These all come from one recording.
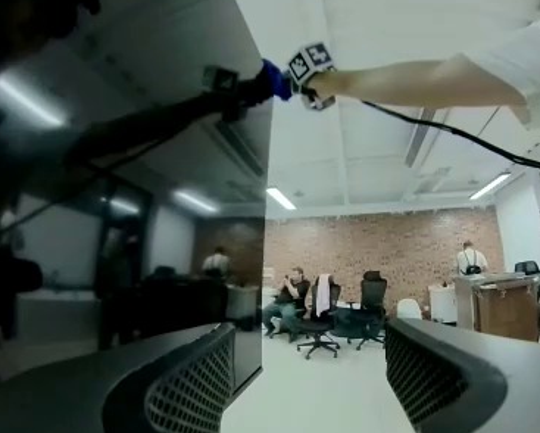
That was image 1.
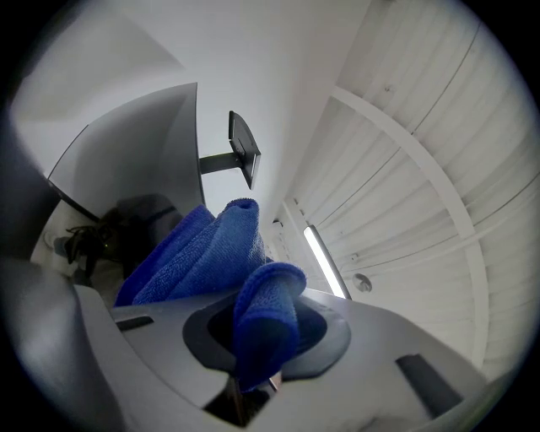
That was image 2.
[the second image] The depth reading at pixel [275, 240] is 11ft.
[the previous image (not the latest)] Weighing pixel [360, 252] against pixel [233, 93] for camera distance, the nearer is pixel [233, 93].
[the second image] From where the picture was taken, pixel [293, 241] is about 9ft away.
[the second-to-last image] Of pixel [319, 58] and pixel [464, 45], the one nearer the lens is pixel [319, 58].
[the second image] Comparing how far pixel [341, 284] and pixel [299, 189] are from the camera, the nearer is pixel [341, 284].
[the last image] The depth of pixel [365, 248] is 4ft.
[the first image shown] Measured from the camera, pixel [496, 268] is 10ft away.
